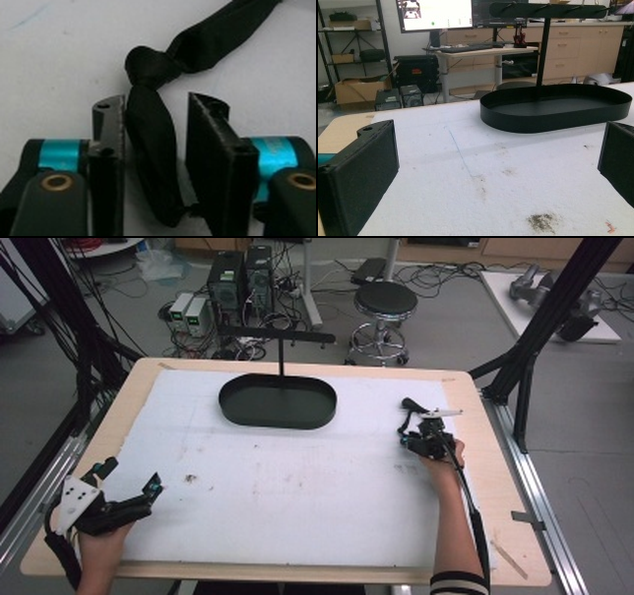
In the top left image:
From this vantage point, how far off is the black fabric strap at pixel (150, 138) (cm)? A rough figure will do. 9
how far away is pixel (81, 81) from the camera in this shot
(in cm) A rough figure will do. 12
Pixel (247, 132) — depth (cm)? A rough figure will do. 12
How far is pixel (297, 103) to the black fabric strap at pixel (150, 138) (cm)? A rough figure will do. 6
Am I right that pixel (26, 105) is closer to the camera than pixel (186, 20), or not? yep
Report the depth value at pixel (256, 56). (in cm) A rough figure will do. 13
Estimate the distance from the camera to pixel (287, 46). (in cm) A rough figure will do. 14
